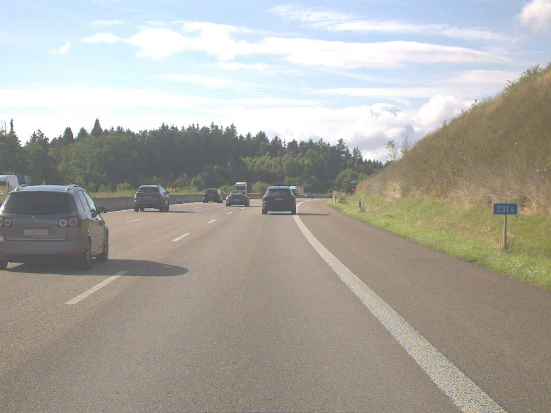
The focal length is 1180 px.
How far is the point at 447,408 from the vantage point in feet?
26.6

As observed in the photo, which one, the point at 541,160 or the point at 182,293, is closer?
the point at 182,293

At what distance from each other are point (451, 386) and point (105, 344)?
377cm

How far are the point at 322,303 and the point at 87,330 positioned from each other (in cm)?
398

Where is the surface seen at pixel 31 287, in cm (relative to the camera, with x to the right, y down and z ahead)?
(-367, 121, 1775)

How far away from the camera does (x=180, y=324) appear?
13.2 m

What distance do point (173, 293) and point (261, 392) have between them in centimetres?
813

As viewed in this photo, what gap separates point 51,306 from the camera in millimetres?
14771

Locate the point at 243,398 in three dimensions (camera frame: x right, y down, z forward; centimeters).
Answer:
(-23, 138, 855)

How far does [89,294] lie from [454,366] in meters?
7.61

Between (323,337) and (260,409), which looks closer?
(260,409)

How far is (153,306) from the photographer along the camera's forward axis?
14.9m

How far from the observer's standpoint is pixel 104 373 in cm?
967

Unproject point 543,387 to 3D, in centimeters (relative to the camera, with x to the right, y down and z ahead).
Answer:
(208, 140, 917)

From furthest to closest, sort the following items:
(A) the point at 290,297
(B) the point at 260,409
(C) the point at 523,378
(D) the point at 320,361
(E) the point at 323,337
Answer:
(A) the point at 290,297 → (E) the point at 323,337 → (D) the point at 320,361 → (C) the point at 523,378 → (B) the point at 260,409

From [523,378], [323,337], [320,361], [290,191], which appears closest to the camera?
[523,378]

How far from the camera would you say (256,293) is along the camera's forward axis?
1699cm

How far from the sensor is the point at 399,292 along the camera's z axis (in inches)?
673

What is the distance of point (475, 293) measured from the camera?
17054 millimetres

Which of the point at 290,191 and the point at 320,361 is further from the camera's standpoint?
the point at 290,191

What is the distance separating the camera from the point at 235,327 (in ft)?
41.8

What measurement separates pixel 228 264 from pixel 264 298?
704cm

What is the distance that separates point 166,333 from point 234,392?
3500 millimetres
